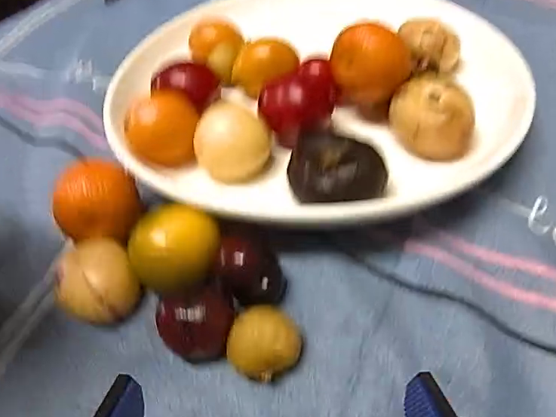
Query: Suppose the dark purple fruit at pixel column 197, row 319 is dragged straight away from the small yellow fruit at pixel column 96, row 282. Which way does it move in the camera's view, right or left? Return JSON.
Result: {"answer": "right"}
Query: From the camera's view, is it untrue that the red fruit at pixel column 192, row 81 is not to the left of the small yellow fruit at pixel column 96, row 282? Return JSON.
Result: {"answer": "no"}
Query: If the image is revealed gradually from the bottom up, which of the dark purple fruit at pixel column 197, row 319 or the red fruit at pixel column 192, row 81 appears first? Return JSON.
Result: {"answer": "the dark purple fruit"}
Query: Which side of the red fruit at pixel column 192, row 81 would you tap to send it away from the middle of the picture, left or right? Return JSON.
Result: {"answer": "right"}
